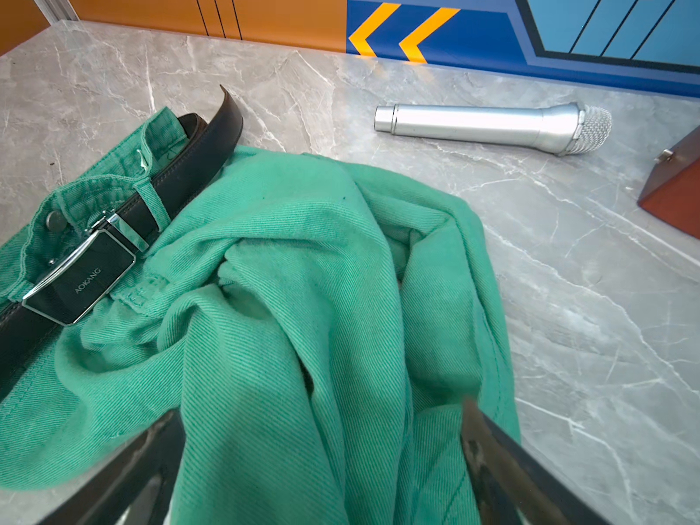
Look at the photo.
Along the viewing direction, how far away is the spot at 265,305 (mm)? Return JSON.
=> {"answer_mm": 156}
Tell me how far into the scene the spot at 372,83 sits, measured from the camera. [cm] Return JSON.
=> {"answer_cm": 42.1}
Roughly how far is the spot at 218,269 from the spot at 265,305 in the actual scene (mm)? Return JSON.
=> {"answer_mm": 49}
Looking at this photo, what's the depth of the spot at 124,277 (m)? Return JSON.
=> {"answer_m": 0.208}
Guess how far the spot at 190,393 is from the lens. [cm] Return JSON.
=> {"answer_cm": 12.5}
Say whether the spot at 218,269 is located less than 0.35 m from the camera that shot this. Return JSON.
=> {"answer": true}
